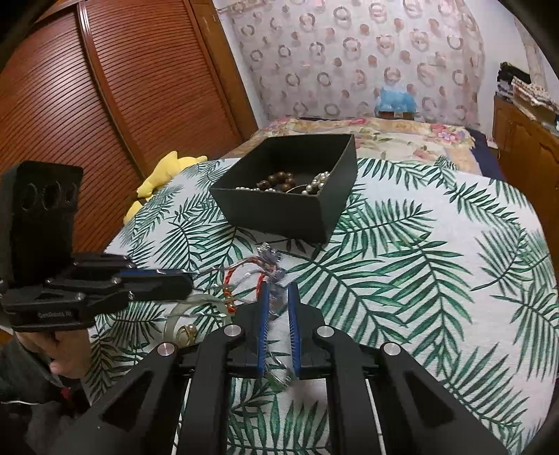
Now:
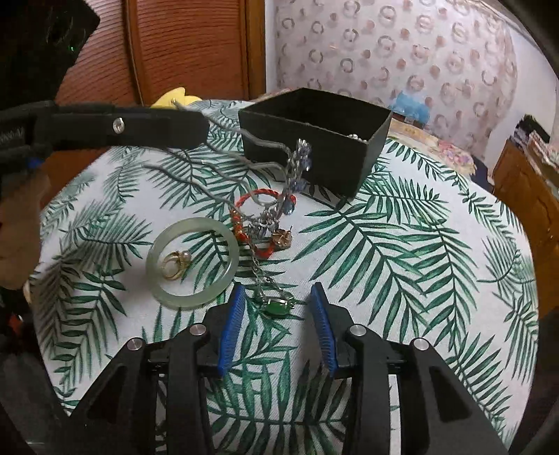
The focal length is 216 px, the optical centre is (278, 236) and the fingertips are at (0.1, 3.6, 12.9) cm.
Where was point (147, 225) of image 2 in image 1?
[161, 304]
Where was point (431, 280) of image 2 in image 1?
[413, 308]
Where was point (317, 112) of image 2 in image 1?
[287, 158]
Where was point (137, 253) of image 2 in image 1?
[157, 328]
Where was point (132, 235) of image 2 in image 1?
[151, 313]
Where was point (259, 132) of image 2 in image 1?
[231, 206]
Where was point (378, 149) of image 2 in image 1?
[345, 182]
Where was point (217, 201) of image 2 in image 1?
[211, 274]
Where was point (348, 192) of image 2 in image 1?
[320, 240]
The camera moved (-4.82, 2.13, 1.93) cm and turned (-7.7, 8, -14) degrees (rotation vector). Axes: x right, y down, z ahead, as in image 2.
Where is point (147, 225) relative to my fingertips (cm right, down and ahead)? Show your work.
In image 1: (161, 304)
Lens distortion: too large to triangulate
Estimated depth ≈ 16.9 cm
Right of the camera ≈ -11.8 cm
Down from the camera ≈ -1.0 cm
From the fingertips = (right, down, depth) - fingertips = (-11.8, -1.0, 16.9) - (0.1, 3.6, 12.9) = (-11.9, -4.6, 4.0) cm
Would the fingertips close on that exact spot? no
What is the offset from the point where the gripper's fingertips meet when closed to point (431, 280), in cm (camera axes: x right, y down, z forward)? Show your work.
In image 1: (413, 308)
Lens distortion: too large to triangulate
Estimated depth ≈ 12.9 cm
Right of the camera ≈ 11.4 cm
Down from the camera ≈ 3.3 cm
From the fingertips = (right, down, depth) - fingertips = (11.4, 3.3, 12.9) - (0.1, 3.6, 12.9) = (11.3, -0.3, 0.0) cm
Would the fingertips close on that exact spot? no
